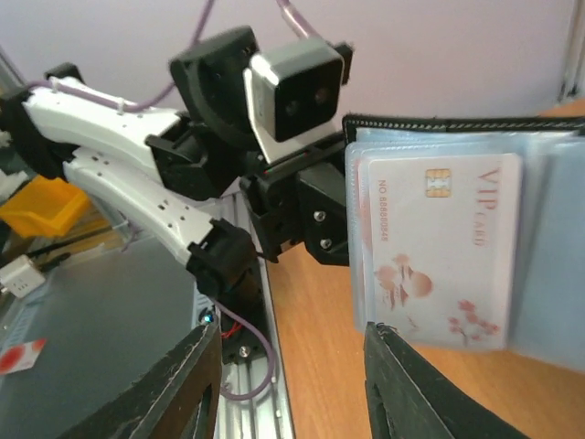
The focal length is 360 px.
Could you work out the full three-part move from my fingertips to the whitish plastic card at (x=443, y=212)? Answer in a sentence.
The fingertips need to go 0.059 meters right, 0.012 meters up and 0.056 meters forward.
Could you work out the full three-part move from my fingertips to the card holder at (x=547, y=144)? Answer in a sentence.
The fingertips need to go 0.086 meters right, 0.042 meters up and 0.049 meters forward.
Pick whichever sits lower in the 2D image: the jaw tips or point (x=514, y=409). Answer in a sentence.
In the 2D image, point (x=514, y=409) appears lower than the jaw tips.
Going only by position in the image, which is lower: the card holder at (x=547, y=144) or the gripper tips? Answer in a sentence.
The gripper tips are lower in the image.
